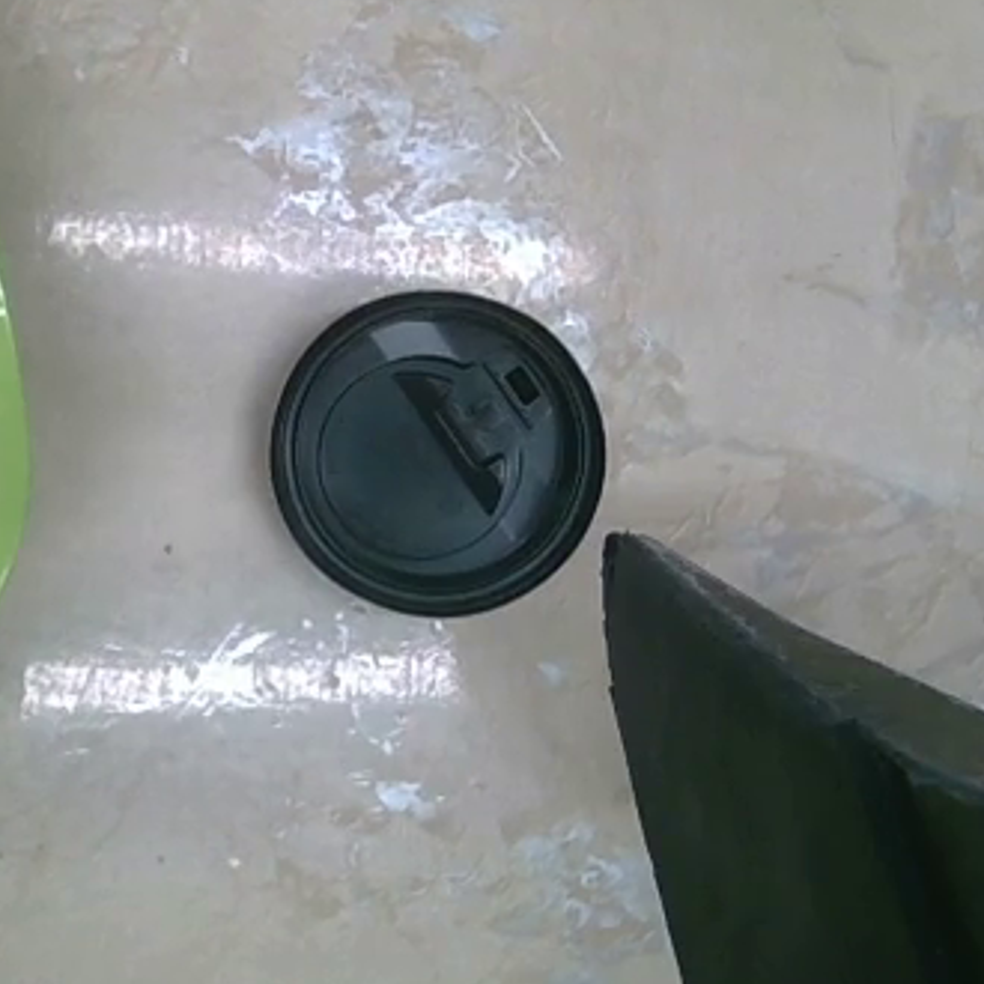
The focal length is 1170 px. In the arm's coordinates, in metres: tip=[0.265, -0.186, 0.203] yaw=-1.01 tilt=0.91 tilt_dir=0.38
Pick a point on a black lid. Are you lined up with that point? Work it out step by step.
Black lid: pixel (439, 424)
Spot straight below the gripper: (133, 480)
Offset right in the picture ≈ 0.087 m
Offset up in the picture ≈ 0.016 m
Picture right, in the arm's axes = (cos(yaw), sin(yaw)) = (cos(-1.01), sin(-1.01)) = (0.532, -0.847)
Picture up, in the arm's axes = (-sin(yaw), cos(yaw)) = (0.847, 0.532)
Move = offset right × picture right + offset up × picture up = 0.087 × (0.532, -0.847) + 0.016 × (0.847, 0.532) = (0.060, -0.065) m
New position = tip + move = (0.265, -0.186) + (0.060, -0.065) = (0.325, -0.251) m
Distance to move = √(0.060² + (-0.065)²) = 0.088 m
Lined up (within 0.02 m)? 0.088 ≥ 0.02, so no
